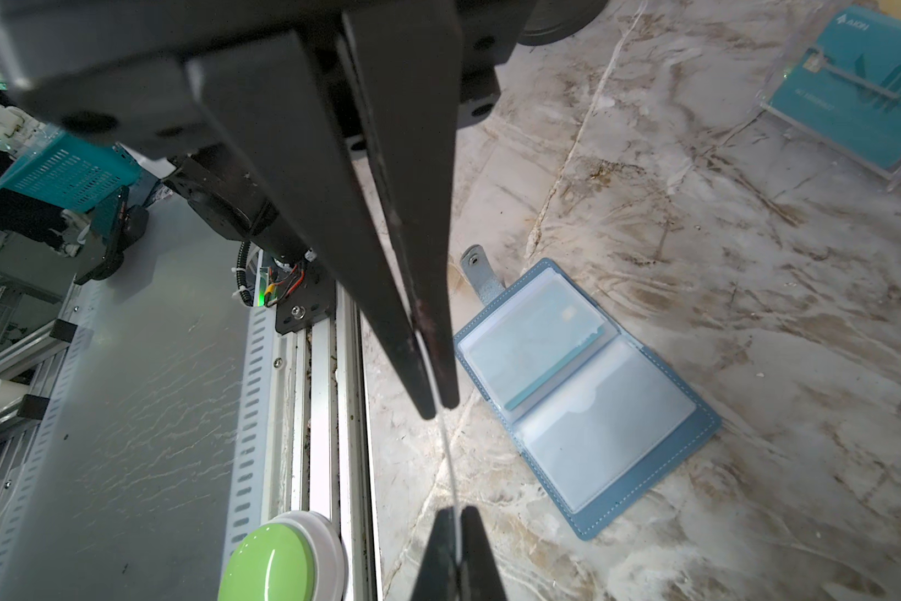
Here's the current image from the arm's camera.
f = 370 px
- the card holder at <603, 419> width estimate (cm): 10.0
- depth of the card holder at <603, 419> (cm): 22.9
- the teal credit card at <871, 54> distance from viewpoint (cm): 22.3
